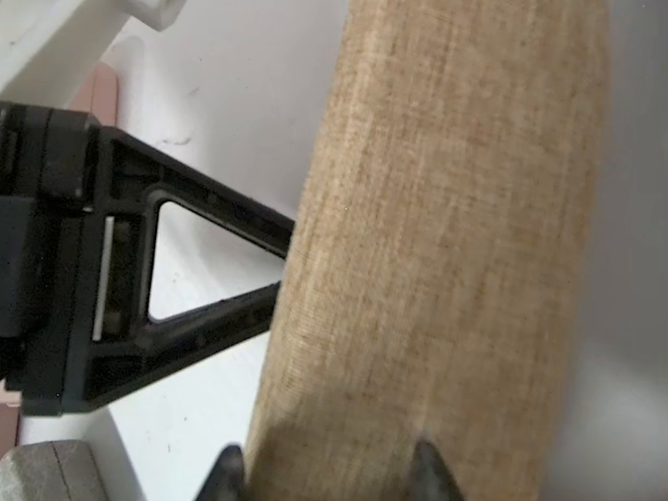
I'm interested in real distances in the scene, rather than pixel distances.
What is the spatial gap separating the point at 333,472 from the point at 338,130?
52mm

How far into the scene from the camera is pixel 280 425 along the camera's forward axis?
95mm

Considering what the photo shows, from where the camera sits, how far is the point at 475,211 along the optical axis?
9.6 cm

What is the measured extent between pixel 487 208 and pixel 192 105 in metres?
0.184

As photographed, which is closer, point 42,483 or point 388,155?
point 388,155

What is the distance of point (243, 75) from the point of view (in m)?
0.230

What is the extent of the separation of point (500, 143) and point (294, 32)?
142 millimetres

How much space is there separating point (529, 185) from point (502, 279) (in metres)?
0.016

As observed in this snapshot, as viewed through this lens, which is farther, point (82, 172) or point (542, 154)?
point (82, 172)

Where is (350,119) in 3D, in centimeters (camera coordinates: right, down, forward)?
(0.3, -2.2, 9.6)

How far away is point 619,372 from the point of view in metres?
0.142

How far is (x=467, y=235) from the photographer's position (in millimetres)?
96

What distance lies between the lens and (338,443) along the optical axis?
0.095 meters

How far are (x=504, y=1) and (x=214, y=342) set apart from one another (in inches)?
4.32

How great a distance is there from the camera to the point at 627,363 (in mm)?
141

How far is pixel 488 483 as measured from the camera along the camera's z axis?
0.100 m

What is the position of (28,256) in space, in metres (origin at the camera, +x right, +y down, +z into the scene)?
(-0.066, 0.001, 0.120)

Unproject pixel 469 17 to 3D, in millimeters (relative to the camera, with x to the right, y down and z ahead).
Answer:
(24, -39, 97)

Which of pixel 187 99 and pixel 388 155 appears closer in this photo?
pixel 388 155

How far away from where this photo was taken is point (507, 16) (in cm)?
9.8

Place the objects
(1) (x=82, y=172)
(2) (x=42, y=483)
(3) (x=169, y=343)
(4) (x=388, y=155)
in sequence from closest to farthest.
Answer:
(4) (x=388, y=155)
(1) (x=82, y=172)
(3) (x=169, y=343)
(2) (x=42, y=483)

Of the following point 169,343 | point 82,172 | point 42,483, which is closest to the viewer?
point 82,172

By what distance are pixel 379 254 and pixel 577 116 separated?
4.5 cm
